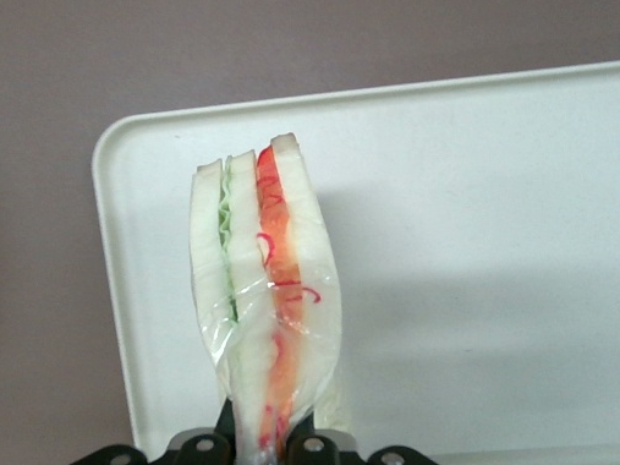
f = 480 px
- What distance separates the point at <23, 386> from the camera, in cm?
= 33.6
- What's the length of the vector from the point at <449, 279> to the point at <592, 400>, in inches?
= 5.0
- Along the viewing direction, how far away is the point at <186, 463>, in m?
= 0.108
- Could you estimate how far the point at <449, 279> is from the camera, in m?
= 0.313
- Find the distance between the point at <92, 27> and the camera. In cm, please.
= 31.4
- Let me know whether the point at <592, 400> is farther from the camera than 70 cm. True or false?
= False
